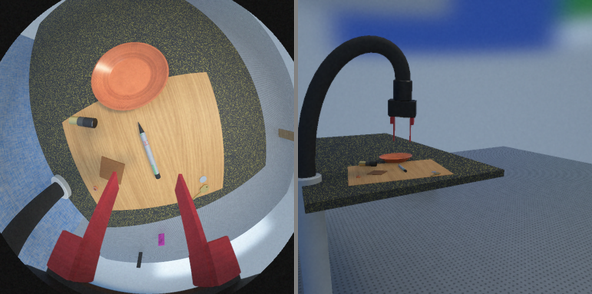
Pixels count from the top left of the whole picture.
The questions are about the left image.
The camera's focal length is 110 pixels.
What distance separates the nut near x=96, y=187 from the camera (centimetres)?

Around 24.0 cm

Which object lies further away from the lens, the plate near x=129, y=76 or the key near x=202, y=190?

The key

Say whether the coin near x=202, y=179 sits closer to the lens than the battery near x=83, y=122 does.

No

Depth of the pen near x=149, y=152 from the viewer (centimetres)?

Around 19.7 cm

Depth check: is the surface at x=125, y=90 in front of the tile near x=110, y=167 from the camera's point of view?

Yes

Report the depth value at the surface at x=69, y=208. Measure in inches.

Around 14.6 in

